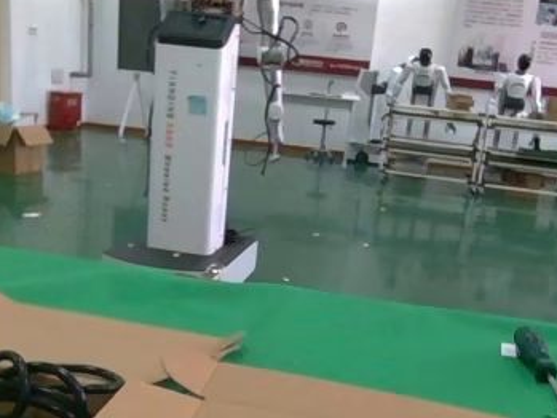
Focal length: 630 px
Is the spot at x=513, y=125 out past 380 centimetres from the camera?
yes

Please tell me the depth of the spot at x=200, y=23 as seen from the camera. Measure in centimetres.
approximately 257.8 centimetres

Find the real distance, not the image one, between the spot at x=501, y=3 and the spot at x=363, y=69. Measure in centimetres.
approximately 151.8 centimetres

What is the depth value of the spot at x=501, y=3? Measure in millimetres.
approximately 6438 millimetres

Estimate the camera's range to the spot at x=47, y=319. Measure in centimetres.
approximately 65.5 centimetres

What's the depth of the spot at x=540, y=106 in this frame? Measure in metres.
approximately 6.083 metres

